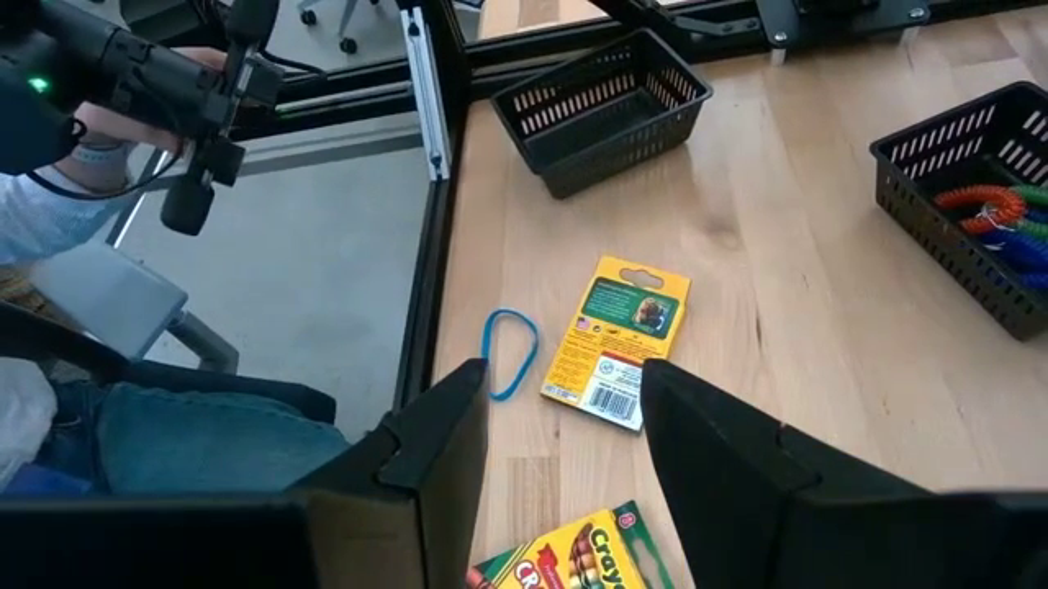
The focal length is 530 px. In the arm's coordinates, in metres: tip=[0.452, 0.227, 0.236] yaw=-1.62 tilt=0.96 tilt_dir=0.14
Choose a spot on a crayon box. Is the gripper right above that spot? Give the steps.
Crayon box: at (565, 558)
Where the gripper would land: (646, 546)
Offset right in the image ≈ -0.047 m
Offset up in the image ≈ -0.006 m
Image right, in the arm's axes = (cos(yaw), sin(yaw)) = (cos(-1.62), sin(-1.62)) = (-0.049, -0.999)
Image up, in the arm's axes = (-sin(yaw), cos(yaw)) = (0.999, -0.049)
Move = offset right × image right + offset up × image up = -0.047 × (-0.049, -0.999) + (-0.006) × (0.999, -0.049) = (-0.004, 0.047) m
New position = tip + move = (0.452, 0.227) + (-0.004, 0.047) = (0.448, 0.274) m
Distance to move = √((-0.004)² + 0.047²) = 0.047 m
Lined up (within 0.02 m)? 0.047 ≥ 0.02, so no
